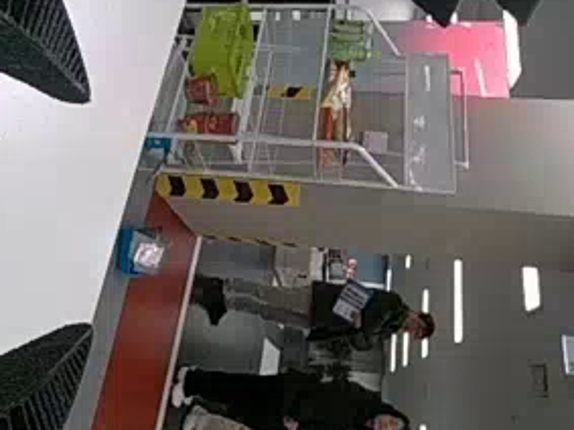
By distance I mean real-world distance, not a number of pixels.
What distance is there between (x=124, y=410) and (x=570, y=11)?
14.656 ft

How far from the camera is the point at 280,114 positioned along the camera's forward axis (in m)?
2.514

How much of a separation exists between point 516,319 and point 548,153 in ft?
8.650

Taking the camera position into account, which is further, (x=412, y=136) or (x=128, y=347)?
(x=128, y=347)

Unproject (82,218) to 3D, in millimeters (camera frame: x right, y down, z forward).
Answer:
(-203, 3, 425)

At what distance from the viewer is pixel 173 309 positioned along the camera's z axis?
293.8 cm

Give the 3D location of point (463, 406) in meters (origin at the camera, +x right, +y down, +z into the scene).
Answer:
(2.239, 2.447, 5.713)

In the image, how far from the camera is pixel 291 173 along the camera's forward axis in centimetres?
232.9

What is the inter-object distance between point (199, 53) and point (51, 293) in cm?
155.7

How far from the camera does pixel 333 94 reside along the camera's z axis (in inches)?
64.56

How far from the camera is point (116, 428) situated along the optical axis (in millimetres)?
2290

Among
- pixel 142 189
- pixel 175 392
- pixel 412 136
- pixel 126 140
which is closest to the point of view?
pixel 126 140

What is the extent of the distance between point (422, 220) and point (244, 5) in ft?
4.535

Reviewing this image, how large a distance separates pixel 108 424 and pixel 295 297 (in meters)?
1.655

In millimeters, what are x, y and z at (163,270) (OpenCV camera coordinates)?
(-781, 350, 2731)

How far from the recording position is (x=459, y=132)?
2.324 m

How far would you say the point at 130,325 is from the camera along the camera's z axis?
2.370m

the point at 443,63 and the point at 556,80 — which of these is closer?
the point at 443,63

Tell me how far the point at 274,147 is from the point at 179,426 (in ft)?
7.212

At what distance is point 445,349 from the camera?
22.748 ft

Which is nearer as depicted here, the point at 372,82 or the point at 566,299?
the point at 372,82

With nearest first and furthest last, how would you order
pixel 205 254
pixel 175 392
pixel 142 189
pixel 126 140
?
1. pixel 126 140
2. pixel 142 189
3. pixel 175 392
4. pixel 205 254

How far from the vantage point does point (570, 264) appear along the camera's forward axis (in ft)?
8.693
